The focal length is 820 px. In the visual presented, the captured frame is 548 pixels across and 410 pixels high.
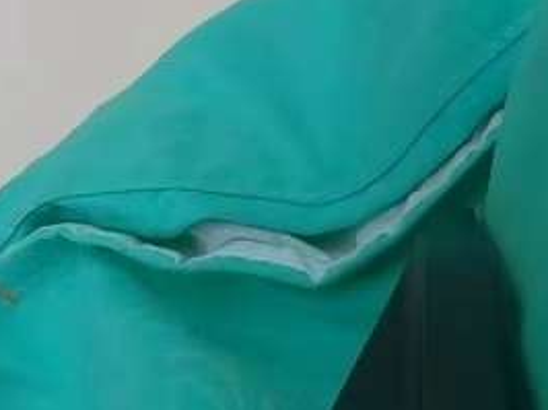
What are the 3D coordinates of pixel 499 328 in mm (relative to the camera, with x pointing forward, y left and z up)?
(68, -19, -11)

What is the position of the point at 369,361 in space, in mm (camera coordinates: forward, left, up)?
(69, -8, -13)

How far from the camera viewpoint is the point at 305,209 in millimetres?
109

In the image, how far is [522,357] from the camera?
69 mm

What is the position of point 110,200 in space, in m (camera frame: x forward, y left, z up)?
(0.125, 0.023, 0.001)

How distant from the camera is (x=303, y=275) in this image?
0.353ft

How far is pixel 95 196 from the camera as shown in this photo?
0.416ft

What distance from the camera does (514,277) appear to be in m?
0.073

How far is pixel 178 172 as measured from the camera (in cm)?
12.0

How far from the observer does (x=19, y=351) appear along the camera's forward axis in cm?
13.9

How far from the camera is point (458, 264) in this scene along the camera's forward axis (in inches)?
2.86

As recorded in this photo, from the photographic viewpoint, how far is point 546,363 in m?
0.067
